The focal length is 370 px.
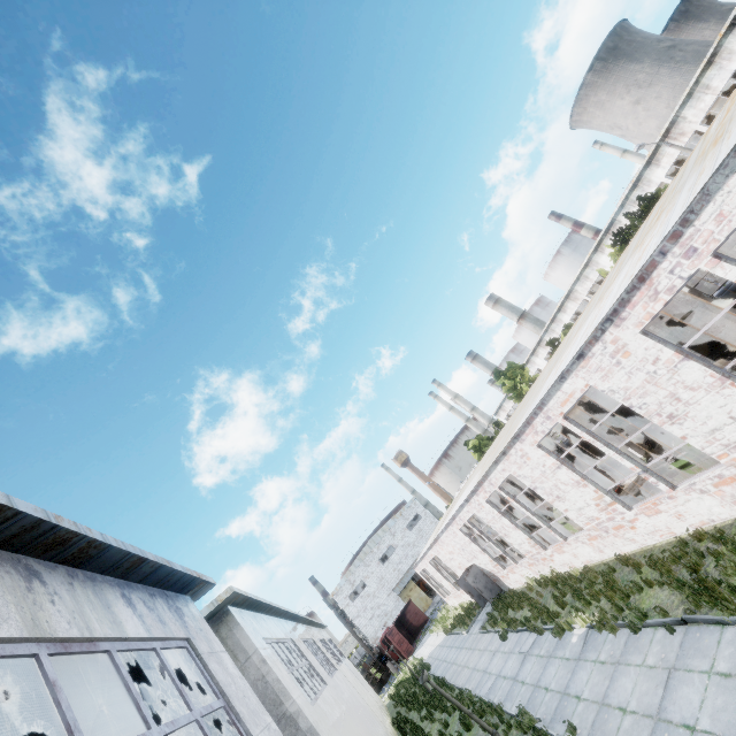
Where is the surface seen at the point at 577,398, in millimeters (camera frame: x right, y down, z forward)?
(5725, 831, 10039)

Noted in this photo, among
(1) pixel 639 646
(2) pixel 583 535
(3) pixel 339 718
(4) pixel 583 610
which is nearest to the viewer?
(1) pixel 639 646

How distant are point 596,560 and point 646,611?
4963 millimetres

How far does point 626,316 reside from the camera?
7.85 metres

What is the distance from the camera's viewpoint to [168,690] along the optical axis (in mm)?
6402

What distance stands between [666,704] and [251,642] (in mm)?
8830

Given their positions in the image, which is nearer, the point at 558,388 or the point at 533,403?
the point at 558,388

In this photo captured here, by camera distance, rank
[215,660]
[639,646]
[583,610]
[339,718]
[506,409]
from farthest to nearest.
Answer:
[506,409] → [583,610] → [339,718] → [639,646] → [215,660]

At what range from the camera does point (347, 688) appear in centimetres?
1825

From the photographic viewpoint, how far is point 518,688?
12.8 metres

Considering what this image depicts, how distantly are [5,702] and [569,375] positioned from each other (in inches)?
472

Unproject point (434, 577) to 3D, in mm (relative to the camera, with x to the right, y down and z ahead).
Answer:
(6278, 19925, 34938)

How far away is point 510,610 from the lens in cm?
1952

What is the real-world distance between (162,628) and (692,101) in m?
43.7

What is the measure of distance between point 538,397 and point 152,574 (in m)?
10.9

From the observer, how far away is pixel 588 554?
14.2 metres

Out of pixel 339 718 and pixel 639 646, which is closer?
pixel 639 646

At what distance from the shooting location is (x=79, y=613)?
12.6 feet

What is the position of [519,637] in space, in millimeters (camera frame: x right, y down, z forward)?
(6501, 11593, 15820)

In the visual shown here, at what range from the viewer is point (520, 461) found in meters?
13.6

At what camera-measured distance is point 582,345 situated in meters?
8.67

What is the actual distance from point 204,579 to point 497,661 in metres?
15.2
